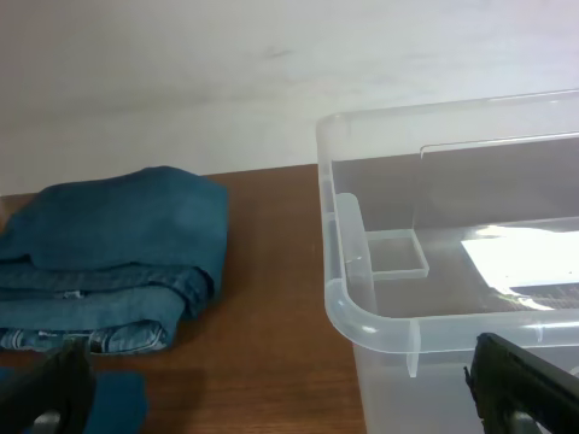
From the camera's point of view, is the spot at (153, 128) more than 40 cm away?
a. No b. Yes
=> b
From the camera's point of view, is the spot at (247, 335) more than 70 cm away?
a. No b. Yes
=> a
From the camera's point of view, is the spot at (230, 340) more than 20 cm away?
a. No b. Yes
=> b
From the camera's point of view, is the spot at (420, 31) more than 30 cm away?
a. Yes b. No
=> a
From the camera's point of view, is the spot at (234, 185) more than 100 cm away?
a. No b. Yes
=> a
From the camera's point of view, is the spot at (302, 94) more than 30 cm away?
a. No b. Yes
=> b
